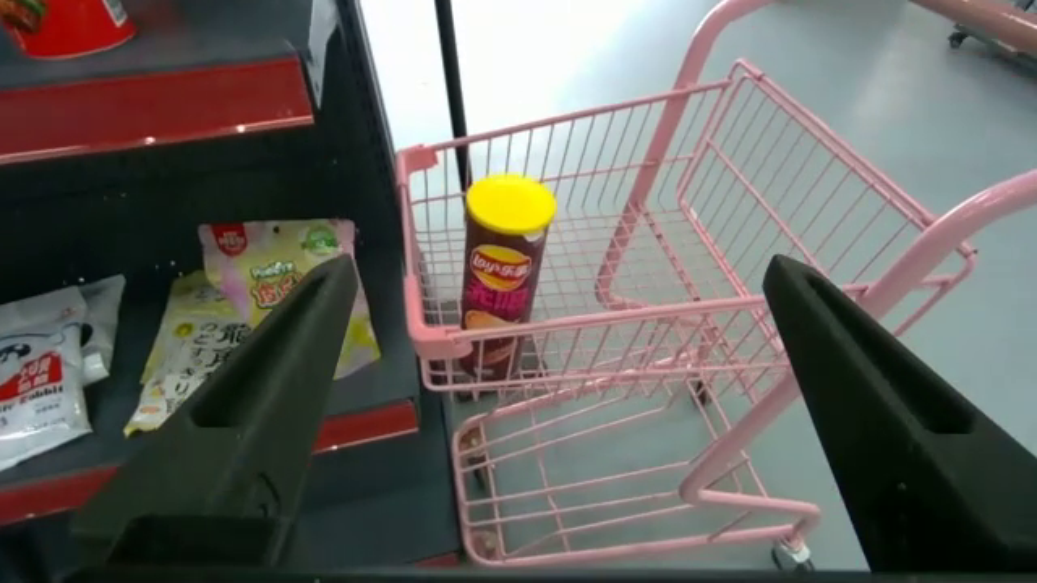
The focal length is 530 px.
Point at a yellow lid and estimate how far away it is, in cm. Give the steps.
Location: (509, 201)
Edges: (467, 204), (554, 204)
Size in pixels = 554 - 467 = 87 px
True size ≈ 6.7 cm
Distance from the camera = focal length × true size / size in pixels = 530 × 6.7 / 87 = 40.8 cm
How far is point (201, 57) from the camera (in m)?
0.33
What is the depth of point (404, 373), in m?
0.67
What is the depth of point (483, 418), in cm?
109.3
